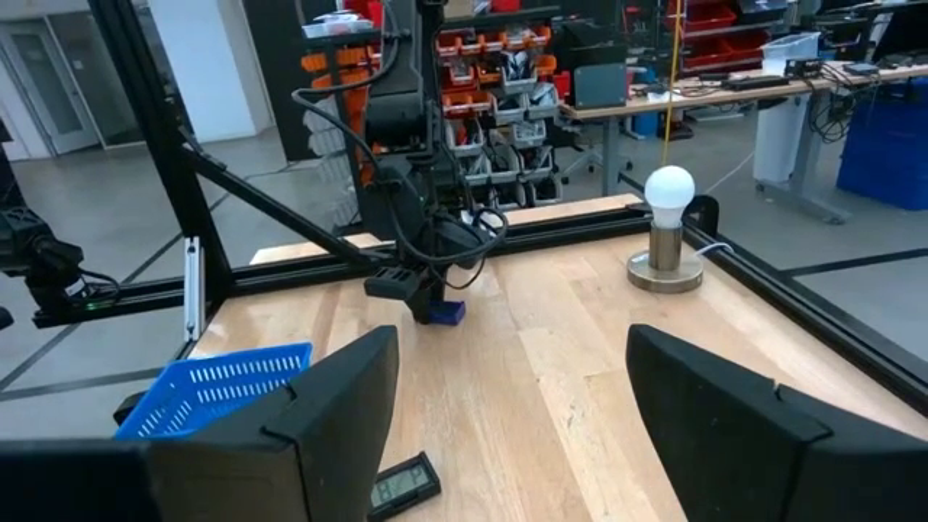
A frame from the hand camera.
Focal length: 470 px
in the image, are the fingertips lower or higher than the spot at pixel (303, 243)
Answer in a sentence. The fingertips are lower in the image.
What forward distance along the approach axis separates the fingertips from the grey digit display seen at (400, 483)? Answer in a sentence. Along the gripper's pointing direction, the grey digit display seen at (400, 483) lies ahead of the fingertips by 19.8 centimeters.
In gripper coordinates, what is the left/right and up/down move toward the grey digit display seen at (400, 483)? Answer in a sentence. To line the gripper up with the grey digit display seen at (400, 483) in its own frame, it should move 6.4 centimeters left and 24.8 centimeters down.
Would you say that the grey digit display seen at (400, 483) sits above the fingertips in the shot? No.
